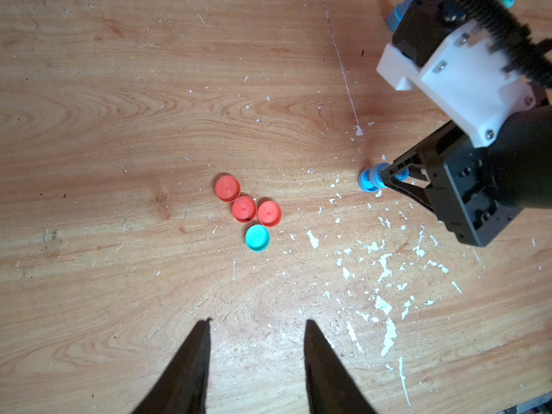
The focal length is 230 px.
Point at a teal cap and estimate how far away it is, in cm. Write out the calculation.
Position in the image: (257, 237)
Edges: (248, 228), (267, 247)
Apparent size = √((267 - 248)² + (247 - 228)²) = 27 px
Physical size ≈ 2.7 cm
Depth = focal length · physical size / apparent size = 230 · 2.7 / 27 = 23.0 cm
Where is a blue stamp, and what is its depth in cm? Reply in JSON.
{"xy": [372, 179], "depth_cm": 26.5}
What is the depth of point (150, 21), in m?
0.252
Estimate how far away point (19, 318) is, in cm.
20.4
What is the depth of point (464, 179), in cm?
15.6
